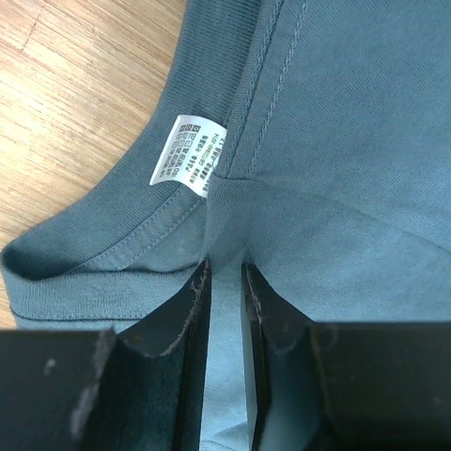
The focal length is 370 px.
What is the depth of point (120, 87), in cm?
12.0
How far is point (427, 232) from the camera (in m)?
0.153
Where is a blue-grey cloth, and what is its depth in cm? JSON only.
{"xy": [373, 180], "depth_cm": 13.9}
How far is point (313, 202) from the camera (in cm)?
14.3
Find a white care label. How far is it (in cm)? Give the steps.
Pixel: (192, 150)
Edges: (180, 182), (201, 117)
Size in pixels = √((201 − 180)² + (182 − 117)²) = 68 px
Actual size ≈ 2.4 cm
Depth = focal length × actual size ÷ size in pixels = 370 × 2.4 ÷ 68 = 13.1 cm
